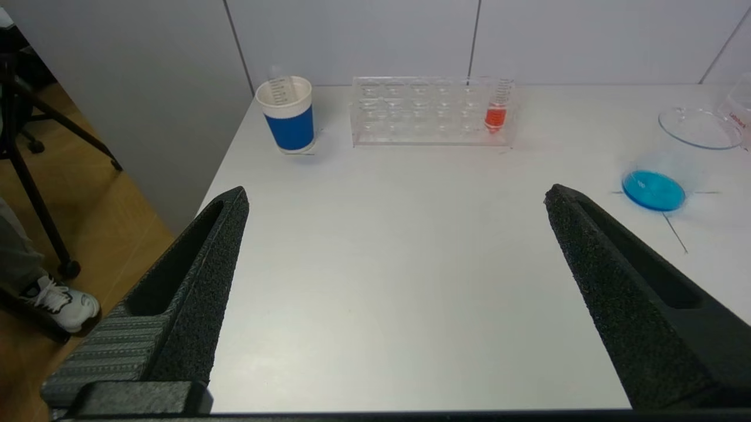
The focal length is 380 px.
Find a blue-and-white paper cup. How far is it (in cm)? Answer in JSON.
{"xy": [287, 114], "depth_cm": 52.5}
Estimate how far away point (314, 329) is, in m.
0.390
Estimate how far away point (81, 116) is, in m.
2.110
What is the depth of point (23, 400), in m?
1.113
